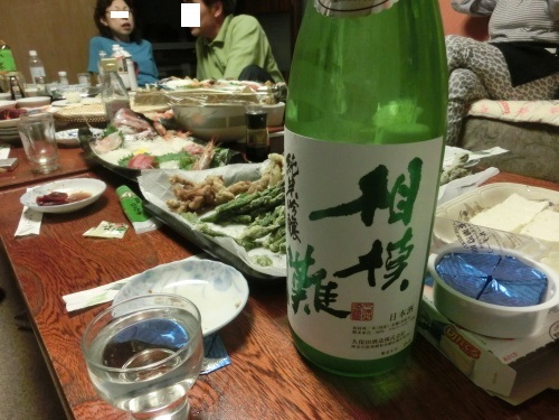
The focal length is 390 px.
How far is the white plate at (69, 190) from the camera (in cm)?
58.4
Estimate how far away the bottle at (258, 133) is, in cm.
73.6
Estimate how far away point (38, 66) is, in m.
1.999
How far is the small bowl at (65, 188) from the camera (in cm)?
58.4
